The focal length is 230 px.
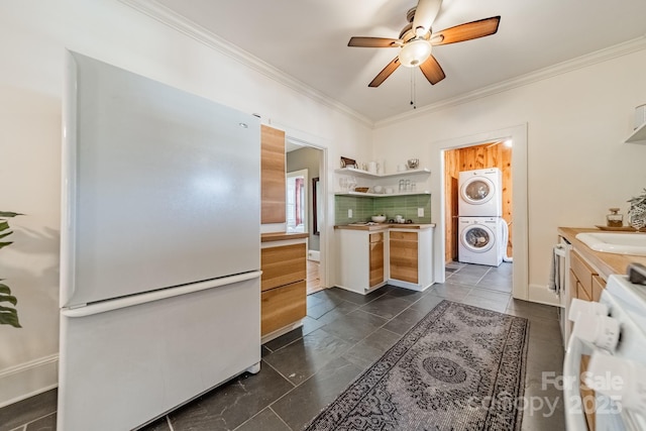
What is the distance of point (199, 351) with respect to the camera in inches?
48.6

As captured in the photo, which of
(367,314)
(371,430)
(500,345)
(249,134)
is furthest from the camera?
(367,314)

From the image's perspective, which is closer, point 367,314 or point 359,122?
point 367,314

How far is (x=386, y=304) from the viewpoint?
261cm

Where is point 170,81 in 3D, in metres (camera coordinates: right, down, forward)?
(-1.23, -1.08, 1.84)

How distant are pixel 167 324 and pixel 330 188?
246 centimetres

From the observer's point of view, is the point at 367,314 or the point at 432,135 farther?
the point at 432,135

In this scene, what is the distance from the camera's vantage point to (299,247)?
2012 mm

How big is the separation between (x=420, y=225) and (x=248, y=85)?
262cm

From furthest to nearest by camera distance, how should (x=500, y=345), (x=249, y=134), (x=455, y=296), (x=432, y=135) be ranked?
(x=432, y=135) → (x=455, y=296) → (x=500, y=345) → (x=249, y=134)

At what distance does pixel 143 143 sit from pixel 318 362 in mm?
1688

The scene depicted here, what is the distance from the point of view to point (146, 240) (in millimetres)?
1064

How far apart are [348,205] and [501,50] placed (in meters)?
2.37

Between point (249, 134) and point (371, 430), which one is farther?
point (249, 134)

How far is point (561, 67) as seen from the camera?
2.41 metres

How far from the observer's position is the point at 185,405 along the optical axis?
1261mm

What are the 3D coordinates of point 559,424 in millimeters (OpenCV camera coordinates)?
(1183, 1044, 1141)

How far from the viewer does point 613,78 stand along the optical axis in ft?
7.32

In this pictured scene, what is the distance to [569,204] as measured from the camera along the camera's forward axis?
2.42 m

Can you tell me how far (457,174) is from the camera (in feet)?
16.9

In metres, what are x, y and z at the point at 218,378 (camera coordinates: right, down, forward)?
(-0.60, 0.93, 1.31)

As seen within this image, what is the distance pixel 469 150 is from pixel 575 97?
8.56ft

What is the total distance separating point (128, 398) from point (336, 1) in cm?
269
